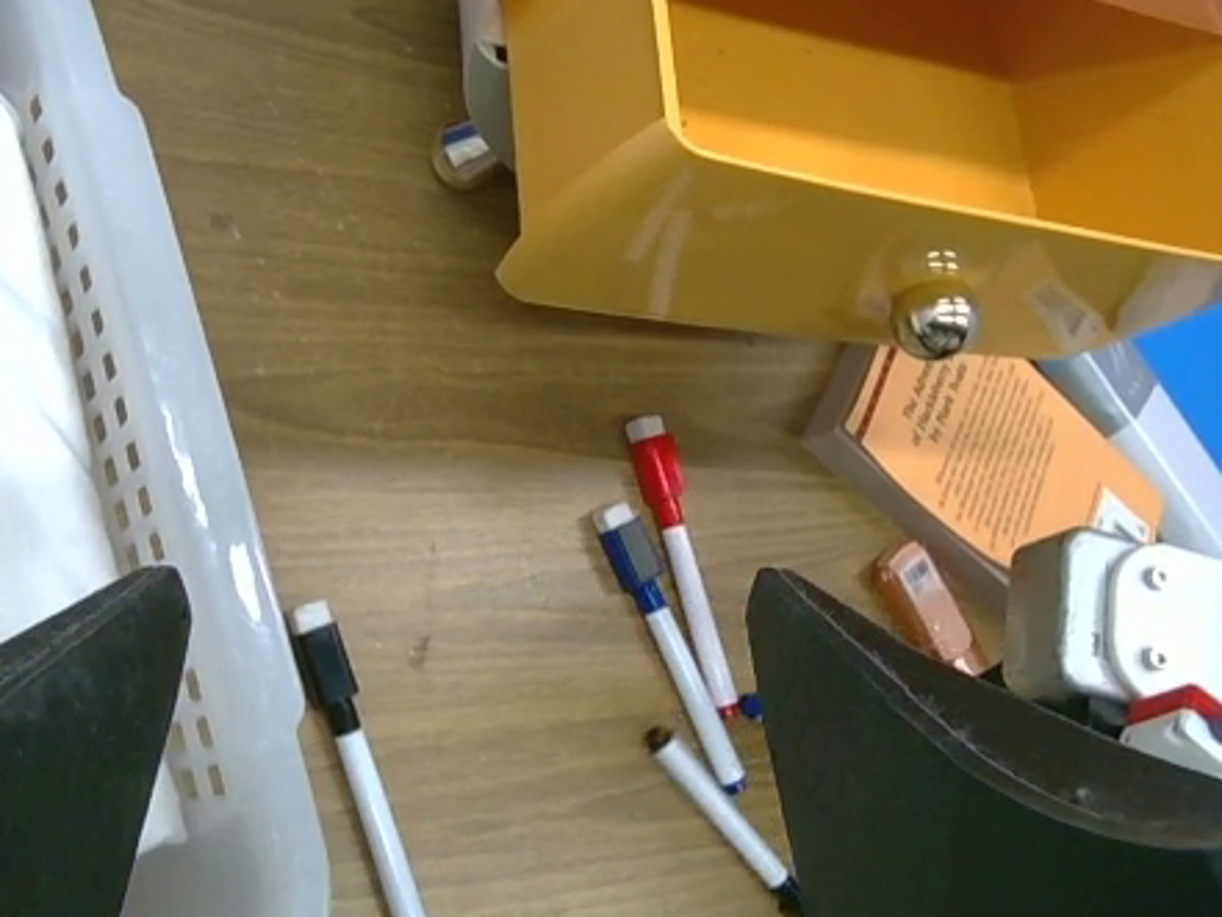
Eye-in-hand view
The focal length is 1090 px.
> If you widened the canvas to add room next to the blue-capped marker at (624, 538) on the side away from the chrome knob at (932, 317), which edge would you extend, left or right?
left
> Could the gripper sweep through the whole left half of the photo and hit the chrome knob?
no
